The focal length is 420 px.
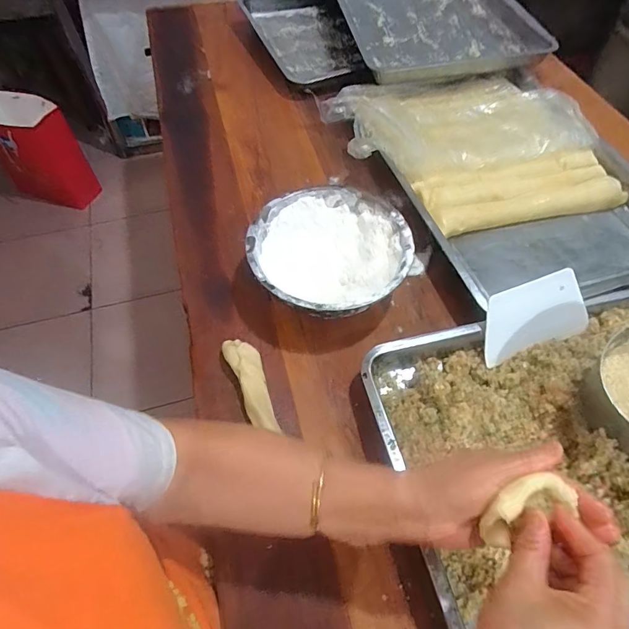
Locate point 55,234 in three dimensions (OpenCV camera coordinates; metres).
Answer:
(-1.043, -0.320, 1.693)

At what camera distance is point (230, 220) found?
0.748 m

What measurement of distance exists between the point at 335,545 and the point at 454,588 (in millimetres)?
122

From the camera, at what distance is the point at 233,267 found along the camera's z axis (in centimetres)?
65.7

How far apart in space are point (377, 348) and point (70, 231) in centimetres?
160.6

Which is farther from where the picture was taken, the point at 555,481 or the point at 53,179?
the point at 53,179

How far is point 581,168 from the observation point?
726 millimetres

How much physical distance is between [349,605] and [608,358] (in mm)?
392

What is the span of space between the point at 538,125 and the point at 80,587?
897mm

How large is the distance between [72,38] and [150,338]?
110.4 centimetres

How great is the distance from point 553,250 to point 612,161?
0.228 meters

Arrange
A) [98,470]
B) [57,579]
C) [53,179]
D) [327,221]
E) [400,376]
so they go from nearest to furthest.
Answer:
1. [57,579]
2. [98,470]
3. [400,376]
4. [327,221]
5. [53,179]

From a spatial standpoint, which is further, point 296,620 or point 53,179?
point 53,179

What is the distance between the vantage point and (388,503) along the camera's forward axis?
333mm

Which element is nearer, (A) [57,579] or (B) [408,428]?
(A) [57,579]

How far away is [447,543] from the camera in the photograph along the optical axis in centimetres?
33.0

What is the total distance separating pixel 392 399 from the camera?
20.76 inches

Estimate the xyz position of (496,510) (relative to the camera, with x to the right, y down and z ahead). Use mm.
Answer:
(133, 144, 308)

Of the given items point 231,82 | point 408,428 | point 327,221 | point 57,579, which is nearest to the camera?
point 57,579

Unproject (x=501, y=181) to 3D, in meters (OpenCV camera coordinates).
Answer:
(0.320, -0.228, 0.718)

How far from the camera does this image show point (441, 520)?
0.322 meters

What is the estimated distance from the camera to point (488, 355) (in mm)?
544

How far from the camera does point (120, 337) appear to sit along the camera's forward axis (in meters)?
1.437
